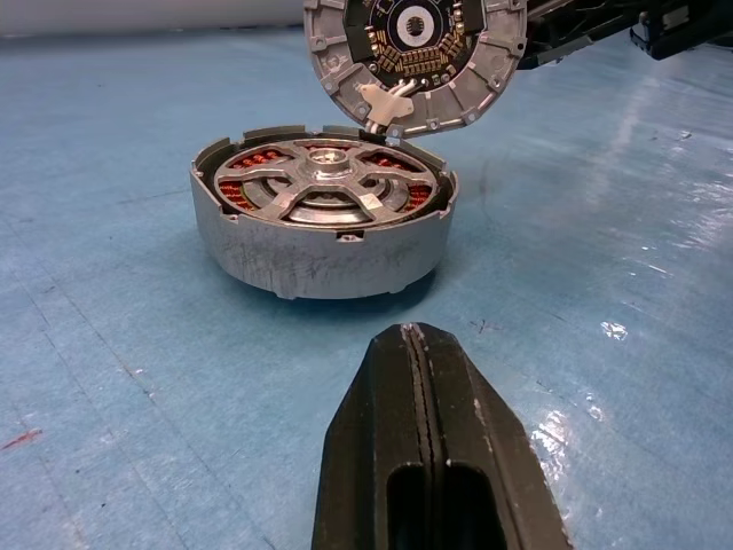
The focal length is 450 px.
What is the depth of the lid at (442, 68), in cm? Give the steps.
Actual size ≈ 7.2 cm
Opposite edges: (315, 68), (515, 68)
Size in pixels = 515 - 315 = 200 px
Distance = focal length * actual size / size in pixels = 450 * 7.2 / 200 = 16.2 cm
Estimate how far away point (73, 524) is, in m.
0.091
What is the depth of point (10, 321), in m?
0.134
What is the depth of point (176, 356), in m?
0.128
